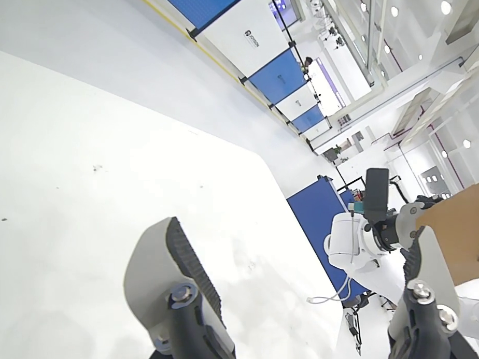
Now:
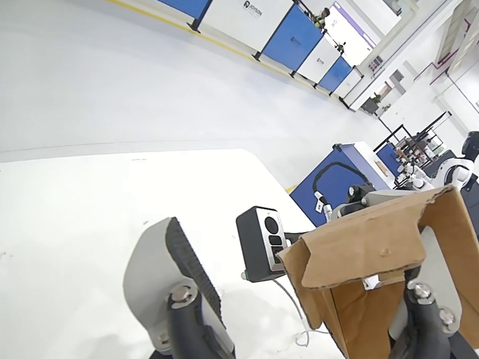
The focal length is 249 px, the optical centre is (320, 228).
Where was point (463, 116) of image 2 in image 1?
[406, 184]
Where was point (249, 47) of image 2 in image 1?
[238, 70]
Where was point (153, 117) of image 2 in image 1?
[139, 102]
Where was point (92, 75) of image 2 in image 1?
[88, 42]
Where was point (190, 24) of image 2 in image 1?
[189, 30]
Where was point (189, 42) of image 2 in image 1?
[185, 46]
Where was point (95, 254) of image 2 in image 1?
[170, 197]
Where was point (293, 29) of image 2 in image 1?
[282, 68]
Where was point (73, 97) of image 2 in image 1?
[64, 56]
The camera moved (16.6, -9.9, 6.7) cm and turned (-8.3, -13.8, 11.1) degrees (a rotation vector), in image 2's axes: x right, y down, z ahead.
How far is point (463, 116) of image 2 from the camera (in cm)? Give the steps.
Same point in image 1: (406, 184)
Lens distortion: small
Corrected for the turn = (406, 184) rotated by (8.3, 13.8, -11.1) degrees = (470, 112)
Disparity in x = 470 - 463 = 7 px, too small to triangulate
Depth: about 647.5 cm
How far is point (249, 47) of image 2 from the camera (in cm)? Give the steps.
Same point in image 1: (238, 70)
Lens distortion: too large to triangulate
Depth: about 380.1 cm
